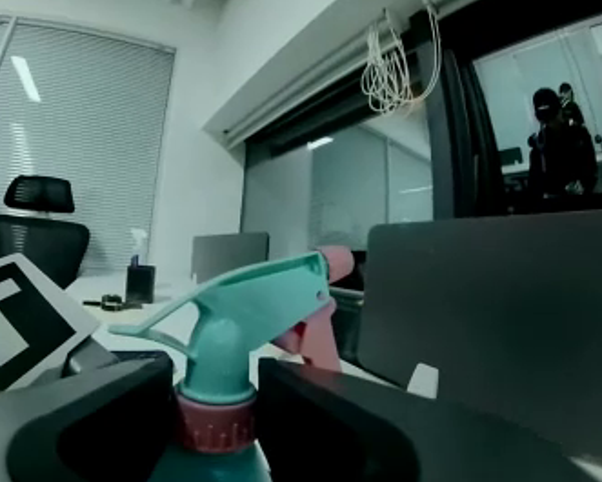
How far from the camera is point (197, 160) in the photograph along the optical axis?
5.429ft

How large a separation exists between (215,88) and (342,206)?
1.091 meters

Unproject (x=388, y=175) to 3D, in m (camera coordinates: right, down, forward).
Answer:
(0.364, -0.262, 1.149)

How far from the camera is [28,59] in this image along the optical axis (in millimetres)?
922

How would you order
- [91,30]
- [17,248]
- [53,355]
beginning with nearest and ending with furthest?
[53,355] → [17,248] → [91,30]

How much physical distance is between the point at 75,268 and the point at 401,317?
1.299 metres

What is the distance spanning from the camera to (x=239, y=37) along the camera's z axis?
1.335 meters

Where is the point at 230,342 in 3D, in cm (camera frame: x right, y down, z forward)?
(-2.2, 3.4, 8.7)

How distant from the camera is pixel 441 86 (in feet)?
2.453

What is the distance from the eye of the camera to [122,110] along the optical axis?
1345mm

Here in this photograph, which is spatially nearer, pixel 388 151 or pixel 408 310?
pixel 408 310

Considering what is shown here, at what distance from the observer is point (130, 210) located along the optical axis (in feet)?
4.606

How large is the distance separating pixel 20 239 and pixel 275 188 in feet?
4.815

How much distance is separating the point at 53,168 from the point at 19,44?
2.991ft

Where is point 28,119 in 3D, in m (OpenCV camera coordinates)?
(-1.510, -0.719, 0.977)

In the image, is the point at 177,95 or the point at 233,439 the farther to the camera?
the point at 177,95

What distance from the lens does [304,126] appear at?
5.137 ft

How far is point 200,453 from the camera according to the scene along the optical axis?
8.0 cm

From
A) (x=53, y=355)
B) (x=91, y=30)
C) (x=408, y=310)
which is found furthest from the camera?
(x=91, y=30)

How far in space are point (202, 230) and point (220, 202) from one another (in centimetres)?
22.6

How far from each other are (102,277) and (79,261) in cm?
20.3

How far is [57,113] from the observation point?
3.573 ft

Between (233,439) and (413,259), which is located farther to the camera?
(413,259)
